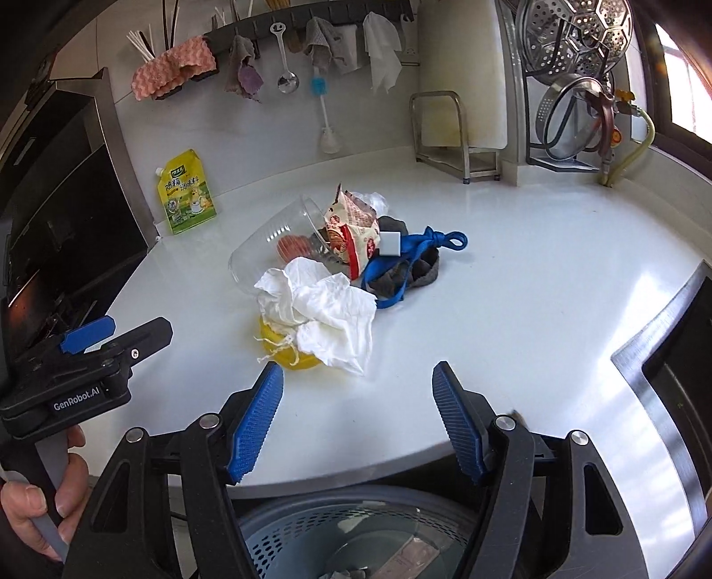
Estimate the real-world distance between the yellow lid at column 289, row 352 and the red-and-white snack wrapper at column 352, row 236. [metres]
0.093
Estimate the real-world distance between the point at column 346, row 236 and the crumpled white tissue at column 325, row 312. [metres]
0.057
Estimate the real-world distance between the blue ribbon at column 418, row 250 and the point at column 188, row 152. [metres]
0.579
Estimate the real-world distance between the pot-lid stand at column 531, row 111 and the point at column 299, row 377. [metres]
0.509
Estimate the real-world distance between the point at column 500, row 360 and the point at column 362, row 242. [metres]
0.130
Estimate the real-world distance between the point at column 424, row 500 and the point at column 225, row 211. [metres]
0.634
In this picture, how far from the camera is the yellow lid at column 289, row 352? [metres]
0.181
